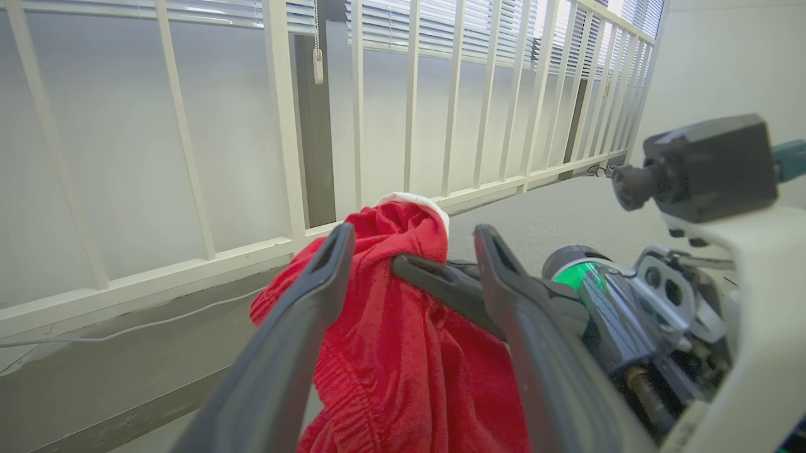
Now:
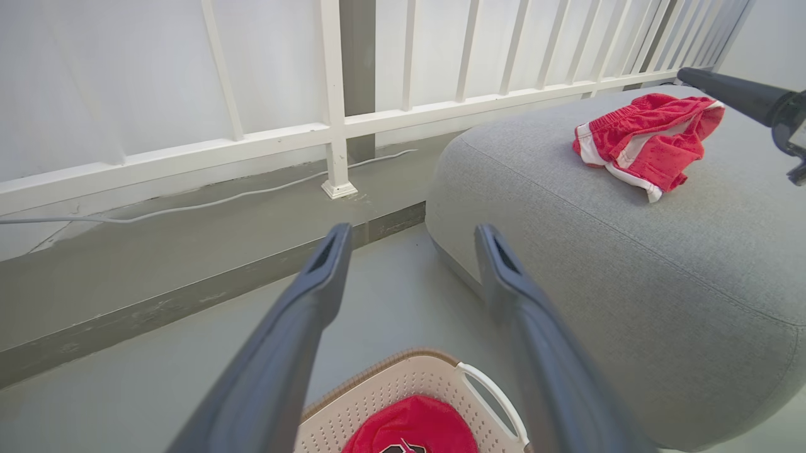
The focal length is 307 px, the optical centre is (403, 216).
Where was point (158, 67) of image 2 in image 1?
[142, 199]
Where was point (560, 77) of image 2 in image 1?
[493, 175]
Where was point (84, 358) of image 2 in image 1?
out of view
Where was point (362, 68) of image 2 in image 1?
[321, 186]
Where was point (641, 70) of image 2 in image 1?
[564, 161]
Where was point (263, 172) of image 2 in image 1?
[232, 281]
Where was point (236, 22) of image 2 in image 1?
[213, 160]
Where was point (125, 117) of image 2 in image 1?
[108, 243]
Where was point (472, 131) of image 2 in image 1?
hidden
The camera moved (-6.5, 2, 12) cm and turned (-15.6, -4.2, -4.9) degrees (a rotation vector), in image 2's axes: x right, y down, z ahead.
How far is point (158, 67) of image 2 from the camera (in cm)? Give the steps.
Same point in image 1: (142, 199)
Lens distortion: too large to triangulate
Estimated depth ≈ 64.5 cm
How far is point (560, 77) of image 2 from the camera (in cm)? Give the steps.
Same point in image 1: (493, 175)
Lens distortion: small
With the camera's turn undone = (493, 175) rotated by (15.6, 4.2, 4.9) degrees = (533, 92)
Disparity in x = 533 - 560 = -27 px
Pixels from centre = 533 - 403 = 130 px
Depth = (focal length · move right - pixels from centre · move ahead) / disparity = (307 · (-6.5) - 130 · 12) / (-27) = (-1995.5 - 1560) / (-27) = -3555.5 / (-27) = 131.7 cm
